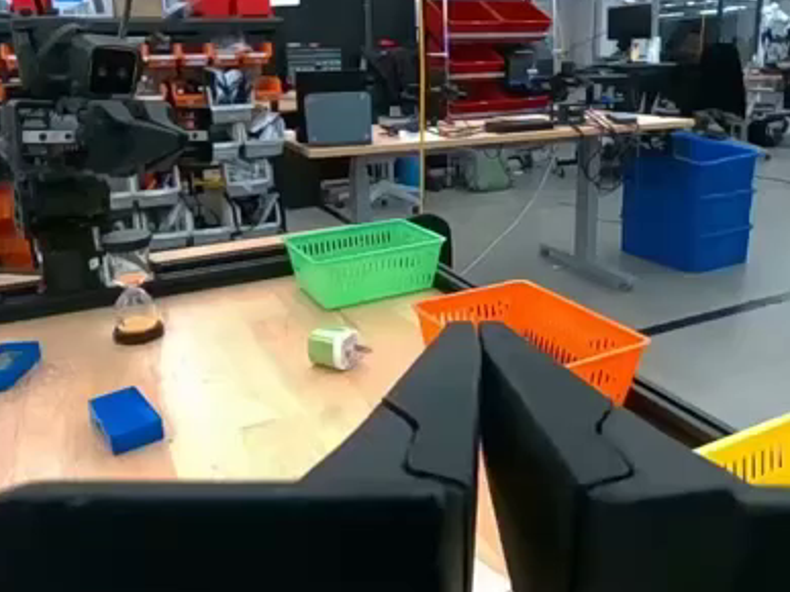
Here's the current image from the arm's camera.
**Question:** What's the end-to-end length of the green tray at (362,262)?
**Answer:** Approximately 154 millimetres

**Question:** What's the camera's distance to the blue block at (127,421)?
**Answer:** Approximately 450 millimetres

